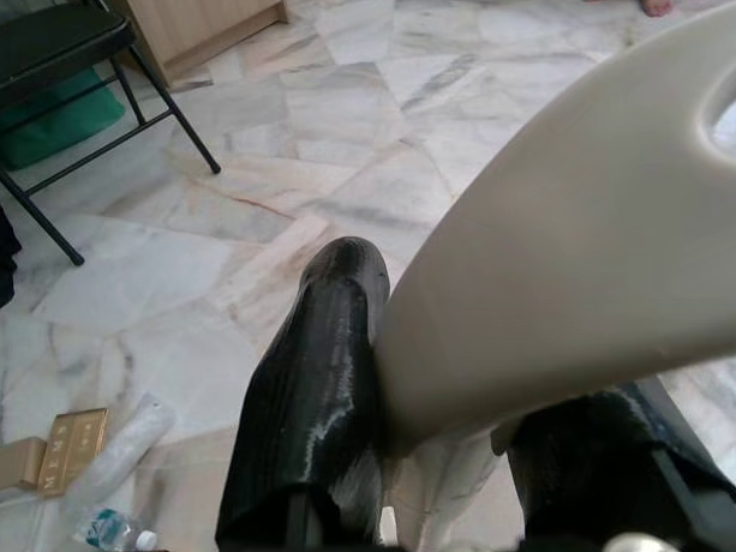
(1) What distance separates the surface at (402,415) from the camera?
Solution: 7cm.
(2) how far away is the surface at (674,193) from the camera in this shot
Solution: 6cm.
(3) From where the camera stands, is the surface at (664,545) or the surface at (157,327) closer?
Solution: The surface at (664,545).
(4) Tell me which of the surface at (47,358) and the surface at (149,235) is more distant from the lens.
Solution: The surface at (149,235).
(5) Depth to the surface at (271,251), please.
Solution: 105cm.
(6) how far apart the surface at (47,358) and the surface at (664,545)
Solution: 111cm.
(7) Calculate the distance from the surface at (157,327) to the surface at (674,193).
Solution: 102cm.
